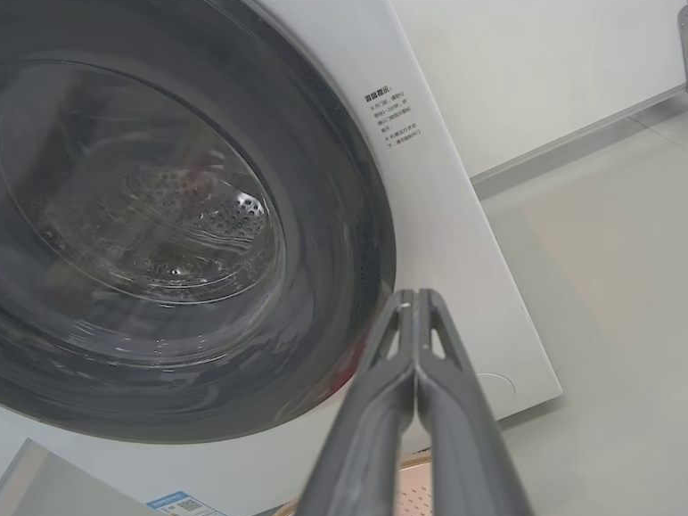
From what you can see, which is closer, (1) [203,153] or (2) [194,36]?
(2) [194,36]

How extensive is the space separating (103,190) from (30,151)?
60 millimetres

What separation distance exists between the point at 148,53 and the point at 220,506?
0.599m

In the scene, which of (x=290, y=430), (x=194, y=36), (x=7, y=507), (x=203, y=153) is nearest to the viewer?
(x=194, y=36)

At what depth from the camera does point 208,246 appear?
490 millimetres

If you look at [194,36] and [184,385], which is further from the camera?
[184,385]

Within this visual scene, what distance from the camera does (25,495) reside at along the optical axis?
1148mm

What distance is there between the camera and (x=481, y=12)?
32.48 inches

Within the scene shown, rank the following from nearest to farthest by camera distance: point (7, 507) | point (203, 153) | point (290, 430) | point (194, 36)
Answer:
1. point (194, 36)
2. point (203, 153)
3. point (290, 430)
4. point (7, 507)

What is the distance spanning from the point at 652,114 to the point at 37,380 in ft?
3.984

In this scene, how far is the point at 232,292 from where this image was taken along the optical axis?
49.8cm

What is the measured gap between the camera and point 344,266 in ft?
1.350

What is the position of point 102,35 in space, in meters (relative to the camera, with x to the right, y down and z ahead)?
(-0.160, -0.150, 0.339)

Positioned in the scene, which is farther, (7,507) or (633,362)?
(7,507)

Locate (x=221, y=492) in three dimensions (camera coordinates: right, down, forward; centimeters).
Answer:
(-17.3, 33.4, 64.2)

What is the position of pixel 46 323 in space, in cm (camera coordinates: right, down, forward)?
(-30.2, 7.0, 50.8)

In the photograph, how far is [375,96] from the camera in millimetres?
358

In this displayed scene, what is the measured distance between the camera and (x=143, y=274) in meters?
0.514

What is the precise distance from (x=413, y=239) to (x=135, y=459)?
18.41 inches

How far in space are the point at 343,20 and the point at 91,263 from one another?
357 mm

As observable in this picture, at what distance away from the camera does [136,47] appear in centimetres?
34.1

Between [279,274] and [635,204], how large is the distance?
71.7cm

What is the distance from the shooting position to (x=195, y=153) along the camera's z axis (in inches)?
17.10
